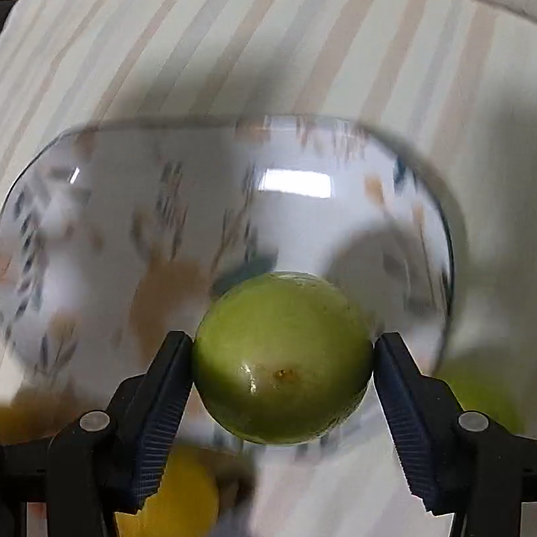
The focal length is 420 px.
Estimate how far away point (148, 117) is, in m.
0.253
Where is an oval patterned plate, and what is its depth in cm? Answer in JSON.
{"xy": [126, 225], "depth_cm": 23.1}
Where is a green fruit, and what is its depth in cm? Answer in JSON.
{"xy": [283, 355], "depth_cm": 9.8}
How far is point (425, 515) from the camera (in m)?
0.169
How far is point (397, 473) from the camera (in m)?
0.178
